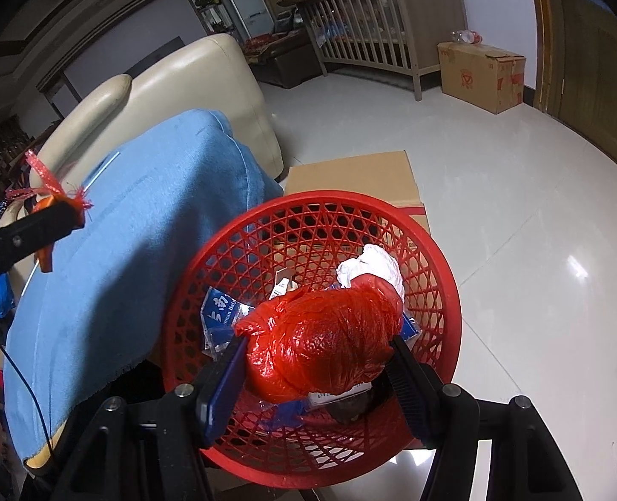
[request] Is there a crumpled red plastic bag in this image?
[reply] Yes.
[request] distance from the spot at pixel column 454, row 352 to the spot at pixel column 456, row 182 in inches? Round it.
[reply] 40
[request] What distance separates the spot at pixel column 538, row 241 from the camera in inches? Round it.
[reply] 26
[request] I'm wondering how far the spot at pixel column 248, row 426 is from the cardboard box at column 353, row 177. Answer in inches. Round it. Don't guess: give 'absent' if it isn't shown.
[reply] 15
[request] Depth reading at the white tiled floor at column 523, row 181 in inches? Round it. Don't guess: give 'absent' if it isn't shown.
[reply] 32
